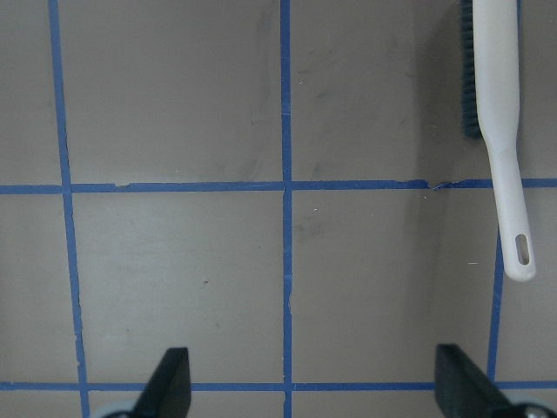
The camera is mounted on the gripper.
measured fingertip distance to the white brush handle @ (496, 22): 356 millimetres
